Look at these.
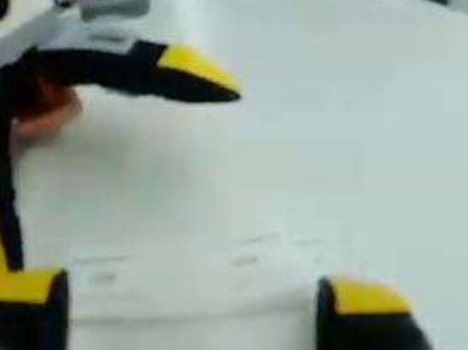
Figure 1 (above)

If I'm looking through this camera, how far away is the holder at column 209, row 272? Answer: I'd estimate 15.2 centimetres.
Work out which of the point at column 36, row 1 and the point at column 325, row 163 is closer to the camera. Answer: The point at column 36, row 1 is closest.
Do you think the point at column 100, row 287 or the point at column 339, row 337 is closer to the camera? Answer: The point at column 339, row 337 is closer.
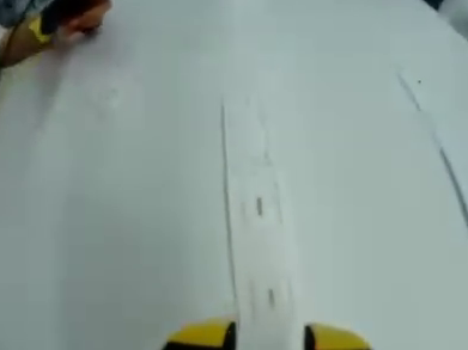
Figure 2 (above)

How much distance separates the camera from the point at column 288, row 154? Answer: It's about 19.2 centimetres away.
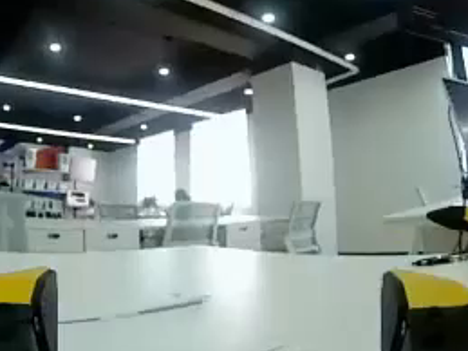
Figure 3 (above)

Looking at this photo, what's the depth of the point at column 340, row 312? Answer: It's about 44.2 centimetres away.
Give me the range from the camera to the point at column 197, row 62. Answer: The depth is 482.6 centimetres.
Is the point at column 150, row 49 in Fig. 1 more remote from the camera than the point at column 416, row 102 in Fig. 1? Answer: no
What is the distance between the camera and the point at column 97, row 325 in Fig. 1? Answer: About 12.6 centimetres from the camera.
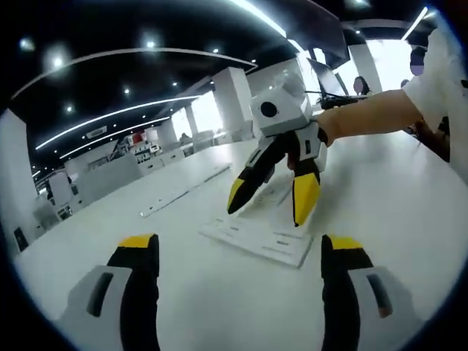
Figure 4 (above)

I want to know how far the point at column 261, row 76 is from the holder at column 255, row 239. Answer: approx 556.1 centimetres
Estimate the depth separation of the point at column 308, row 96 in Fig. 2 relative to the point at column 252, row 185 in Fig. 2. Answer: Around 4.9 centimetres deeper.
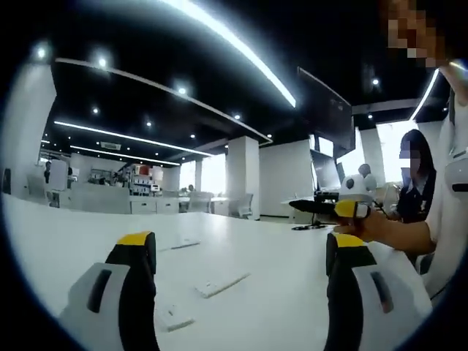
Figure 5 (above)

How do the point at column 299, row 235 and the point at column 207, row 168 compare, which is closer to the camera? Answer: The point at column 299, row 235 is closer to the camera.
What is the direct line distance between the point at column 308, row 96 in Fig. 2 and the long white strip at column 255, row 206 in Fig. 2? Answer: Estimated: 12.6 centimetres.
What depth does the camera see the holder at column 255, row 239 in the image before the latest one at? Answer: About 15.6 centimetres.
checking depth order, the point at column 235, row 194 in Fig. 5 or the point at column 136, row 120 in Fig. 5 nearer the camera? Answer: That would be the point at column 136, row 120 in Fig. 5.
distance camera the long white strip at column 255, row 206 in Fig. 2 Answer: Looks like 17.0 centimetres.
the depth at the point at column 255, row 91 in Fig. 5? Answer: Maybe 288.6 centimetres.
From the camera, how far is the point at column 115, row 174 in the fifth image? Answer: Somewhere near 451.4 centimetres.
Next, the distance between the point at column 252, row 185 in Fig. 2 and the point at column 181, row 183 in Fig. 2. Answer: 5.0 centimetres or so.
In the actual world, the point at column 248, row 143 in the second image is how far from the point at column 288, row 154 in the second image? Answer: That's roughly 3.3 centimetres.
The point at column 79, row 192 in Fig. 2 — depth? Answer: 17.2 centimetres or so.
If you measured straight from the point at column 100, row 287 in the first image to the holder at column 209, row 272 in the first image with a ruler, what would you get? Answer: Roughly 4.8 centimetres in a straight line.
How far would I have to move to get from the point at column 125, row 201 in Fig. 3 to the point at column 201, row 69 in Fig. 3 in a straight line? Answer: Estimated: 229.6 centimetres.
